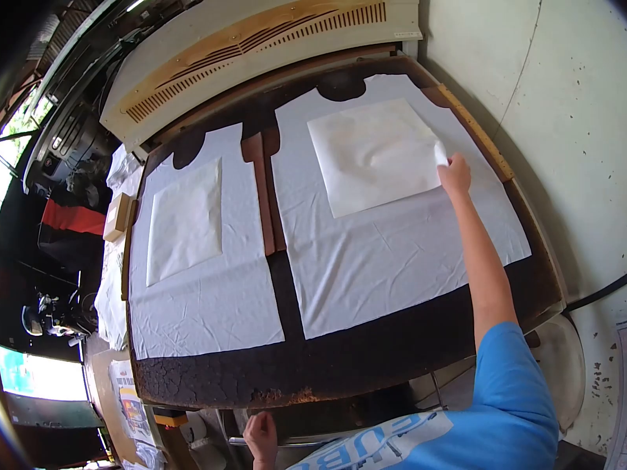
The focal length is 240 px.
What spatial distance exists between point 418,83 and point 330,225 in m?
0.607

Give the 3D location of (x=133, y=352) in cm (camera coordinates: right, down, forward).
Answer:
(-60.4, 36.7, 55.4)

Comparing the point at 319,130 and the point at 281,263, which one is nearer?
the point at 281,263

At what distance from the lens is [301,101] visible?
2.423 feet

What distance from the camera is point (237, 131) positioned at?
755 millimetres

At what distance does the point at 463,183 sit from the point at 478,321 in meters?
0.262

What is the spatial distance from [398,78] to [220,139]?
660 mm

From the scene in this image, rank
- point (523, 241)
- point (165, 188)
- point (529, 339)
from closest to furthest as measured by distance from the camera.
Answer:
1. point (523, 241)
2. point (529, 339)
3. point (165, 188)

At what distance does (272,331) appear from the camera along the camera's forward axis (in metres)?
0.480

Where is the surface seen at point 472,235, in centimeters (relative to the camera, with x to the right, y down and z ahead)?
(26.2, -0.3, 33.6)

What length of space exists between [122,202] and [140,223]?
76.3 cm

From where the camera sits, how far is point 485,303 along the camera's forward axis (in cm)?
27.6

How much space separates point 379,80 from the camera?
0.697 m

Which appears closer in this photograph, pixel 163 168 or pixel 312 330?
pixel 312 330

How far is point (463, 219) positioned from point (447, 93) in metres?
0.521

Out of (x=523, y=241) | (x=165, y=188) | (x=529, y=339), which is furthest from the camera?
(x=165, y=188)

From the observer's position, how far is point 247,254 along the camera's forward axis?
1.818 ft

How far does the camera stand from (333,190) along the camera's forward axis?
1.824 feet

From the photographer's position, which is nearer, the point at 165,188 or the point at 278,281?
the point at 278,281

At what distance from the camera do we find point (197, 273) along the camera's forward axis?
57.9 centimetres

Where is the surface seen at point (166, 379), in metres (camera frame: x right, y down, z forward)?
(-0.426, 0.395, 0.494)

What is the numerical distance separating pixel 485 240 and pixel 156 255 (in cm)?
83.9

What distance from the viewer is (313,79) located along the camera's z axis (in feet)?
2.555
